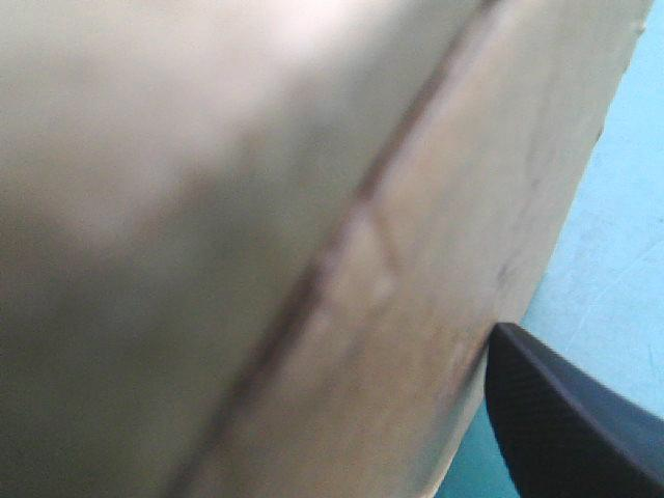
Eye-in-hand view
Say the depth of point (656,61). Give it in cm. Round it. About 23 centimeters.
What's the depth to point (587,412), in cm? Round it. 8 centimeters, roughly.
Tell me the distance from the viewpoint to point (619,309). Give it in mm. 199 millimeters or so.
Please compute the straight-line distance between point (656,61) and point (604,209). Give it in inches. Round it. 3 inches
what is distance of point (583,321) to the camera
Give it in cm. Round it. Approximately 20 centimeters.
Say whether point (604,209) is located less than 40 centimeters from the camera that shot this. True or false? true
